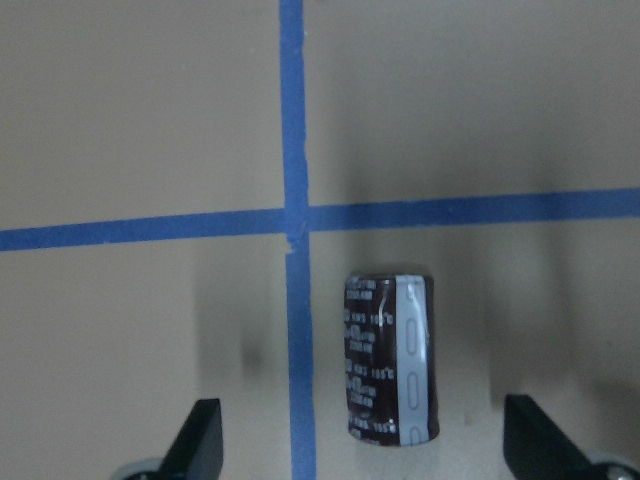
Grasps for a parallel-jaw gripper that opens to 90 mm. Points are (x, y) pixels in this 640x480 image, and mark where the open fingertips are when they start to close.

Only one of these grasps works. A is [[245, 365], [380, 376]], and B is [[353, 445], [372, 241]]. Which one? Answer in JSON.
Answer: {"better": "B", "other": "finger_hits_object"}

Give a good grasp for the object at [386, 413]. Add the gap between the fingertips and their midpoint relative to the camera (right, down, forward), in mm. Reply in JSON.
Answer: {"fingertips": [[322, 344], [468, 348]], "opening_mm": 51, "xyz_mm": [24, 38, 162]}

